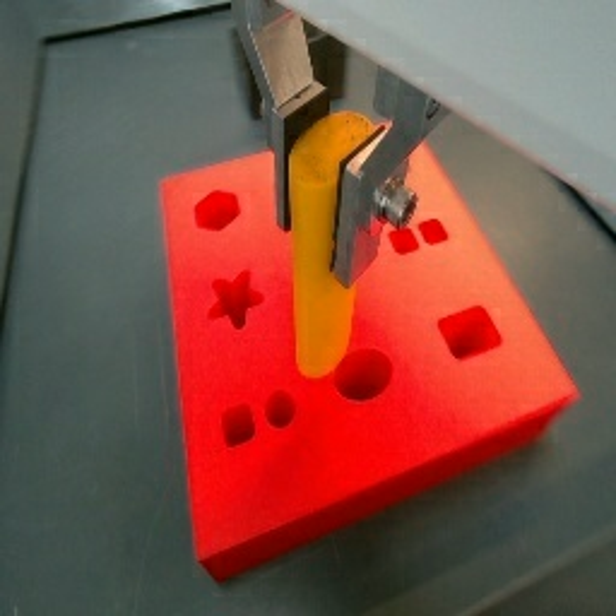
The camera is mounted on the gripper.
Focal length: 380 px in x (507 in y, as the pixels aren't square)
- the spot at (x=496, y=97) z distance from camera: 0.063m
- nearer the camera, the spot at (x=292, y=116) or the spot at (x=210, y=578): the spot at (x=292, y=116)
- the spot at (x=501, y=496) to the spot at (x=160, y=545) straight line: 0.220m
